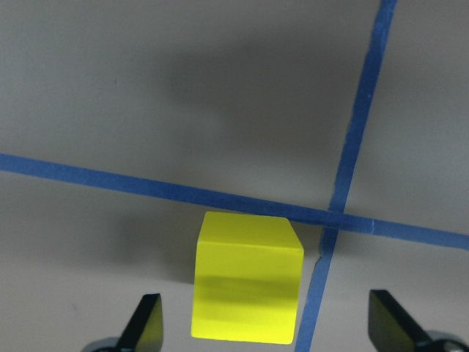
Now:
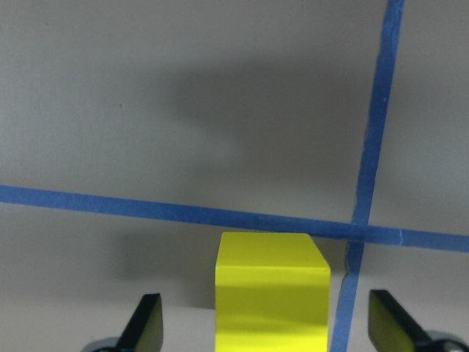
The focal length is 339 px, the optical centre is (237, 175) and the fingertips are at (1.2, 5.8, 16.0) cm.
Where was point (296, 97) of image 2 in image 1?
[285, 85]
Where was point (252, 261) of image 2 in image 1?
[232, 239]
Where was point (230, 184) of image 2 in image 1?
[216, 165]
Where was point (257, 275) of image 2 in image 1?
[236, 252]
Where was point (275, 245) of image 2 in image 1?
[255, 226]
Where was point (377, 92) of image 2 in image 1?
[363, 88]
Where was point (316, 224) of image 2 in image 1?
[295, 209]
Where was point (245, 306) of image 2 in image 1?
[223, 281]
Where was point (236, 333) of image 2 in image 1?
[213, 305]
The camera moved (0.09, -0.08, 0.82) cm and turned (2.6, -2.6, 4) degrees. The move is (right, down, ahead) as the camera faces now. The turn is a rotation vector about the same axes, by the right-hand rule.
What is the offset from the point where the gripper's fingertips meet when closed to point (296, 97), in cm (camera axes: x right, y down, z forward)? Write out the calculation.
Same point in image 1: (285, 85)
Lens distortion: small
Without the rotation = (285, 85) rotated by (-2.6, 2.6, -4) degrees = (294, 97)
Parallax in x = 294 - 296 = -2 px, too small to triangulate
Depth ≈ 18.7 cm
Right of the camera = (x - centre x) · depth / focal length = (296 - 237) · 18.7 / 339 = 3.3 cm
Down from the camera = (y - centre y) · depth / focal length = (97 - 175) · 18.7 / 339 = -4.3 cm
From the fingertips = (right, down, depth) - fingertips = (3.3, -4.3, 18.7) - (1.2, 5.8, 16.0) = (2.1, -10.1, 2.7) cm
Would closing now pinch that exact spot? no
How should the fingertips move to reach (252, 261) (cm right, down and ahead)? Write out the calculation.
Same point in image 1: (232, 239)
Lens distortion: small
Without the rotation = (232, 239) rotated by (-2.6, 2.6, -4) degrees = (252, 255)
Parallax in y = 255 - 261 = -6 px, too small to triangulate
Depth ≈ 14.6 cm
Right of the camera = (x - centre x) · depth / focal length = (252 - 237) · 14.6 / 339 = 0.6 cm
Down from the camera = (y - centre y) · depth / focal length = (261 - 175) · 14.6 / 339 = 3.7 cm
From the fingertips = (right, down, depth) - fingertips = (0.6, 3.7, 14.6) - (1.2, 5.8, 16.0) = (-0.6, -2.1, -1.4) cm
Would closing now pinch that exact spot? no
